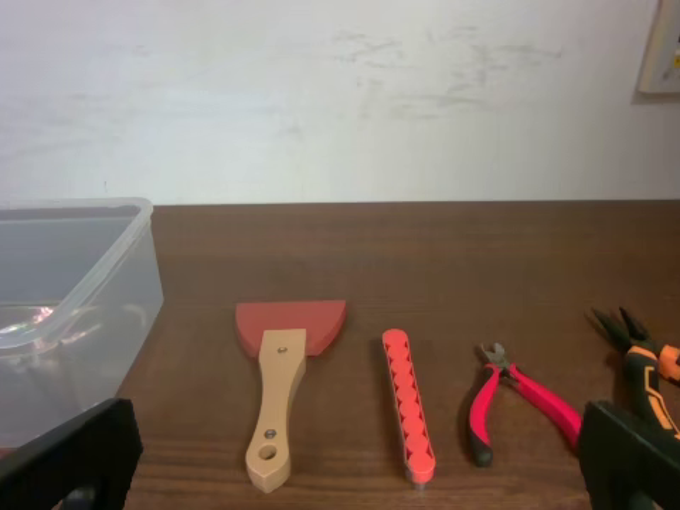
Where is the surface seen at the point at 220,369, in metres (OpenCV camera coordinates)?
(-0.091, 0.088, 0.355)

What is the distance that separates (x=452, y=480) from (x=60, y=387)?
0.233m

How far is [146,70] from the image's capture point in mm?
569

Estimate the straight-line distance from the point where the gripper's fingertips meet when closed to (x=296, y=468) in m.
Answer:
0.207

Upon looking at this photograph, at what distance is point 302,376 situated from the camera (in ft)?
1.130

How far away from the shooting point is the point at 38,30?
1.815 ft

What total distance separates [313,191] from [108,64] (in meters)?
0.297

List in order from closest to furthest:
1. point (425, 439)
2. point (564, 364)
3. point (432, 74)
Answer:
point (425, 439) → point (564, 364) → point (432, 74)

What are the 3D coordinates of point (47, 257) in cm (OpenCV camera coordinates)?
(-26.1, 0.2, 41.5)

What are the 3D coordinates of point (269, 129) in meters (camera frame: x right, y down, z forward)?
(-0.090, -0.162, 0.595)

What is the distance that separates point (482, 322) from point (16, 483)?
14.53 inches

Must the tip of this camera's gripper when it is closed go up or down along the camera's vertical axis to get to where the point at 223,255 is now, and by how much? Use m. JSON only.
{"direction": "up", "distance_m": 0.034}

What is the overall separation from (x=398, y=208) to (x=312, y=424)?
361 mm

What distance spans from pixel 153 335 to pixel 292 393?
148 mm

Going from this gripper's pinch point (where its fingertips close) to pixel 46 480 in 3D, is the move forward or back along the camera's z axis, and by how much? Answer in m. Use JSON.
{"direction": "back", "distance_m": 0.025}

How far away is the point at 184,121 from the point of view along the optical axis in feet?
1.958

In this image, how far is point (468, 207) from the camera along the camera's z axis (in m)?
0.605

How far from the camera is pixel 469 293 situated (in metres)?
0.432

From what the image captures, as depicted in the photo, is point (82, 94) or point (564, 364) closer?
point (564, 364)

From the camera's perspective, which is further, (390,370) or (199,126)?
(199,126)

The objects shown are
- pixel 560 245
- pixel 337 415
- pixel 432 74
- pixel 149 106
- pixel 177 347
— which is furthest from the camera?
pixel 149 106

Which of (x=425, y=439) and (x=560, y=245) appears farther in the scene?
(x=560, y=245)

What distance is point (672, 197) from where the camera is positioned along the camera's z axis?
61.1 centimetres

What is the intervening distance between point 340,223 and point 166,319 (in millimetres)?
246

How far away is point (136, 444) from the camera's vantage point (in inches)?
3.86

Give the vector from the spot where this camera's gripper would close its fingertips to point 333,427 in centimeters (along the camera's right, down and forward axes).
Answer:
(-0.6, 7.9, 20.8)

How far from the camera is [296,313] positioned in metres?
0.403
